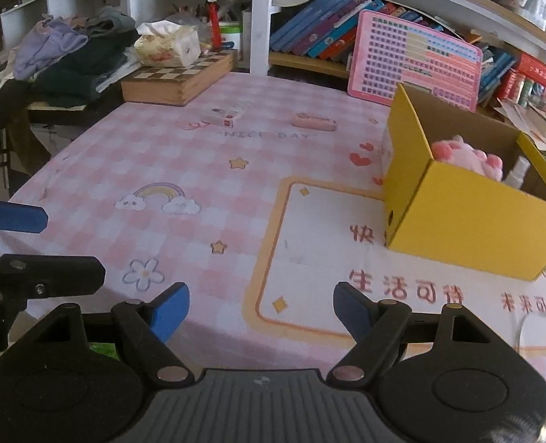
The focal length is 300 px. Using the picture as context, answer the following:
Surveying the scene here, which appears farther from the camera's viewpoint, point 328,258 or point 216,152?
point 216,152

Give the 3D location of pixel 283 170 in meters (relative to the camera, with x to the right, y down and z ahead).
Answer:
(0.014, -0.067, 0.387)

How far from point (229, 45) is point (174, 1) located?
39.5 cm

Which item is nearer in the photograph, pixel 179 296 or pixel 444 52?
pixel 179 296

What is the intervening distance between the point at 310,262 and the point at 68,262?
0.725 feet

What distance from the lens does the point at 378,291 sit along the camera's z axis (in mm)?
269

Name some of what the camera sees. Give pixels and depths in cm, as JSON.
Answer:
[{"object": "pink plush toy", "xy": [466, 158], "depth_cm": 24.4}]

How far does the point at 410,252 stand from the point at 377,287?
0.213ft

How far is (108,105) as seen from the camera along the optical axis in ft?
1.623

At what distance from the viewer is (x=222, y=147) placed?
41.4 centimetres

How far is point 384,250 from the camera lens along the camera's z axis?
30.5 centimetres

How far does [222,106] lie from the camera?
0.513 metres

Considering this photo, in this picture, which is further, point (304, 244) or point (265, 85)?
point (265, 85)

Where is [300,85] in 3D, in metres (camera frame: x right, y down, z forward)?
(0.063, -0.302, 0.617)

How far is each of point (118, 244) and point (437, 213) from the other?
1.053 ft

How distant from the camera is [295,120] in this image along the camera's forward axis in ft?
1.549

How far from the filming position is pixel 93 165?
0.366m

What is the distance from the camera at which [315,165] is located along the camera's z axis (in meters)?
0.403
